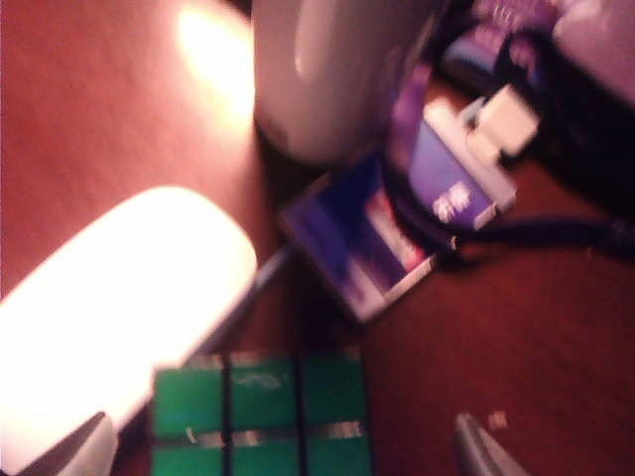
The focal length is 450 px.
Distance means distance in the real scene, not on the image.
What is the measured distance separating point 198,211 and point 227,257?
2.3cm

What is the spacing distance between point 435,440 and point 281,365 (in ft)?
0.30

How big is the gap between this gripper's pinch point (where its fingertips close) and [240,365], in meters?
0.03

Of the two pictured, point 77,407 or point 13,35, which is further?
point 13,35

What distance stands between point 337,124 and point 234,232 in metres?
0.06

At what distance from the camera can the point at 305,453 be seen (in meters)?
0.12

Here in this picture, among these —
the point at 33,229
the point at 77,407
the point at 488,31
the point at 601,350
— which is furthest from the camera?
the point at 488,31

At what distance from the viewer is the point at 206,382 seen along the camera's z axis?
118 mm

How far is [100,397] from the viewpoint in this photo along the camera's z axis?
0.496 feet

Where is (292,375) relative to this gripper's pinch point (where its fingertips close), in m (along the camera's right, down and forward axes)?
(0.000, -0.001, 0.027)

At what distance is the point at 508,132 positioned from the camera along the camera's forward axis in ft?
0.72

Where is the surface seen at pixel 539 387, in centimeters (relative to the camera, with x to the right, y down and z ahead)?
(9.0, 6.3, 19.2)

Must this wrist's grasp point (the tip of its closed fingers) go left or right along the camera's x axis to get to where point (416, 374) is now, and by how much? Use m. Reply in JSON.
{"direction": "right", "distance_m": 0.046}

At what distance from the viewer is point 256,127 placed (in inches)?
8.24

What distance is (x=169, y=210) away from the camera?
0.18m

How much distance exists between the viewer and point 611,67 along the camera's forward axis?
0.21 metres

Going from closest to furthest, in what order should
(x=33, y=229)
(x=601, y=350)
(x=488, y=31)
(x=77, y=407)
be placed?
(x=77, y=407) < (x=33, y=229) < (x=601, y=350) < (x=488, y=31)

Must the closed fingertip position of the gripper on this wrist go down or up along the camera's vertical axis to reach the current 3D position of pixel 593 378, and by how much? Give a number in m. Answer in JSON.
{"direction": "down", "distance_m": 0.023}

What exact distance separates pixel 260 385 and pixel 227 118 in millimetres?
133

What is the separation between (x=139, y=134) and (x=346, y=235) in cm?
10.1

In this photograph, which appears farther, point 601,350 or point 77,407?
point 601,350

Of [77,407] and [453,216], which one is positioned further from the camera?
[453,216]

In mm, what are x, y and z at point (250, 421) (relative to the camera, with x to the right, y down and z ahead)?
(-19, 47, 116)

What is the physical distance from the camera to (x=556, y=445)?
0.18m

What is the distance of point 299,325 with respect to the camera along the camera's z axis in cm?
18.4

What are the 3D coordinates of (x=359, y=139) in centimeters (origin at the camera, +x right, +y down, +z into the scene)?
(1.4, -4.2, 19.0)

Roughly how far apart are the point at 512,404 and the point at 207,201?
0.15 metres
